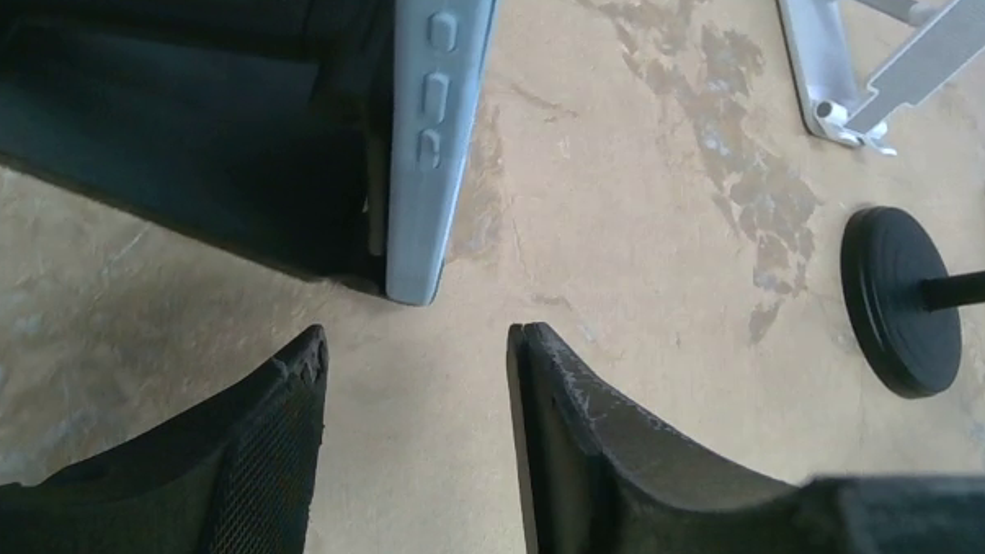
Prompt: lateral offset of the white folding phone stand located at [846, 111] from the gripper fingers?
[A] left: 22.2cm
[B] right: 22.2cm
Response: [B]

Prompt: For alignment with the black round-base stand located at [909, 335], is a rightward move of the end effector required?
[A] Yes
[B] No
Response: [A]

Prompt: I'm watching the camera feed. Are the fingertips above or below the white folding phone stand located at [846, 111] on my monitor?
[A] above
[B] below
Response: [B]

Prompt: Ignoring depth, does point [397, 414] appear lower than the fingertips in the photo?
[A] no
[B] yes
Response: [B]

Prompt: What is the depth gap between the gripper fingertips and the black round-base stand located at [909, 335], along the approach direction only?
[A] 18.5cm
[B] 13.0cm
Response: [B]

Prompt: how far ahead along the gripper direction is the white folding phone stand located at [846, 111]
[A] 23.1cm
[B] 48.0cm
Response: [A]

